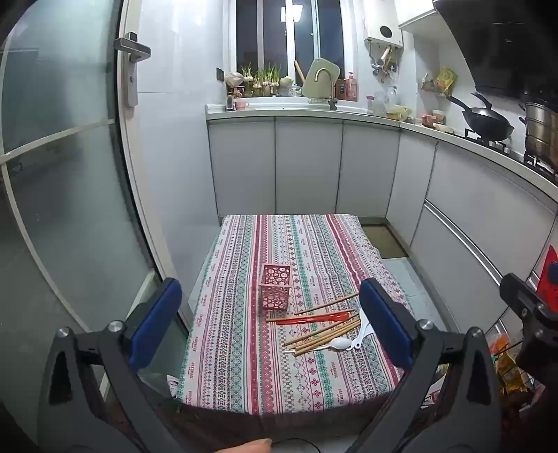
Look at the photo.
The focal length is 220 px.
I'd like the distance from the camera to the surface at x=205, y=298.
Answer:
about 0.543 metres
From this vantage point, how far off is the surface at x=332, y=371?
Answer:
about 0.364 metres
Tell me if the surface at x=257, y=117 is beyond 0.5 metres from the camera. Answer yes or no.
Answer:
yes
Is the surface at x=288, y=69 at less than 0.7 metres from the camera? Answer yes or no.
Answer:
no
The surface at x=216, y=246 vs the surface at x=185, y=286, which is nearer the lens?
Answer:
the surface at x=216, y=246
